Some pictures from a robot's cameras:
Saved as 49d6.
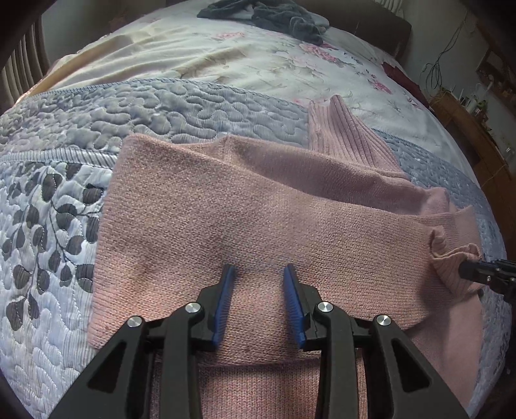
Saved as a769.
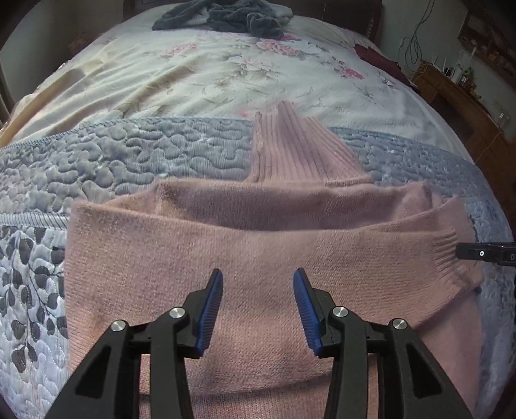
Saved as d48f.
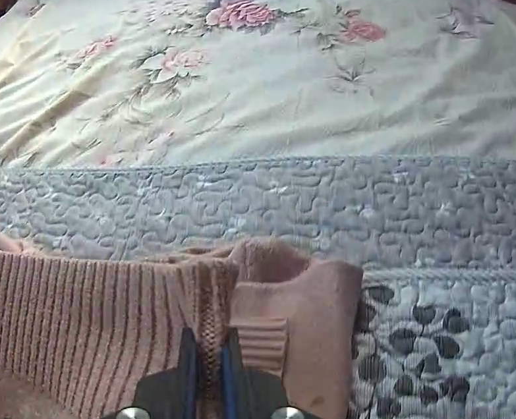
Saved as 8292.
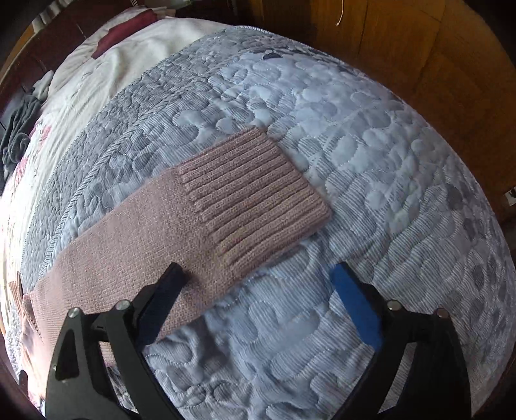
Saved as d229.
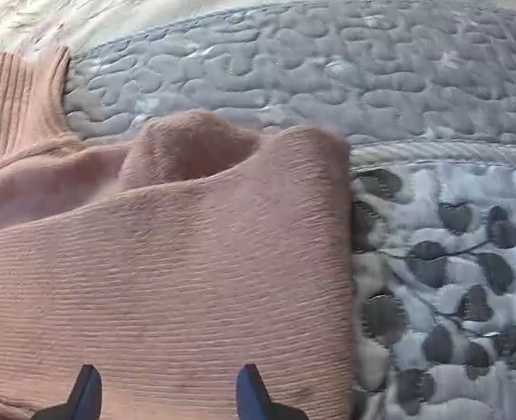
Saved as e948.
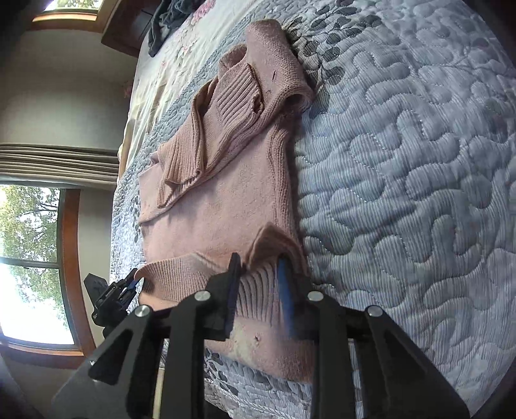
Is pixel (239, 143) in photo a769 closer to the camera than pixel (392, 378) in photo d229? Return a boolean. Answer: False
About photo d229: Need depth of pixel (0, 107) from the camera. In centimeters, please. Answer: 27.8 cm
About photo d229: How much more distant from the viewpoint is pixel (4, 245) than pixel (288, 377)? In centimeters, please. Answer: 7.9 cm
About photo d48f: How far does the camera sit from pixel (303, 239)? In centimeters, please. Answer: 40.4 cm
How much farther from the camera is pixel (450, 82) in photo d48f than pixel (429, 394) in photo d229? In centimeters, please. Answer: 39.4 cm
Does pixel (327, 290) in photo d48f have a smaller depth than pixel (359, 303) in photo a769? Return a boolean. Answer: False
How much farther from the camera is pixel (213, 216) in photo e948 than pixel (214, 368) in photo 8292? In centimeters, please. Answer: 15.8 cm
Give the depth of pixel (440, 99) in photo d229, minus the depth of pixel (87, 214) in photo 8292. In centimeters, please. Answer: 10.7 cm
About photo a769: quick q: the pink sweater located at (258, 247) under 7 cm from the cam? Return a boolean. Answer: False
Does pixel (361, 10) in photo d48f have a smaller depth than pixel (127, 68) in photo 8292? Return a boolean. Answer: False
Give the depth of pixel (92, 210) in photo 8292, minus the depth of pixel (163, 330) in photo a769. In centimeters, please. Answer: 6.2 cm
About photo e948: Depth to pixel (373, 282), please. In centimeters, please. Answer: 9.8 cm
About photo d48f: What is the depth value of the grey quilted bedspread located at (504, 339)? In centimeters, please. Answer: 28.6 cm
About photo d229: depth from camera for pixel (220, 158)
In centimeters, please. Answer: 21.9 cm
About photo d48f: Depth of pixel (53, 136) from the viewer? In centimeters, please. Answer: 59.3 cm
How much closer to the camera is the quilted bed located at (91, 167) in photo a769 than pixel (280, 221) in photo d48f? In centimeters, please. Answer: 24.9 cm
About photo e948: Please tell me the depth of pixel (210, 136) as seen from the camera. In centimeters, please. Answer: 26.1 cm
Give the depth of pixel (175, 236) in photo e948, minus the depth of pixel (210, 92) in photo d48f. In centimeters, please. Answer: -28.9 cm
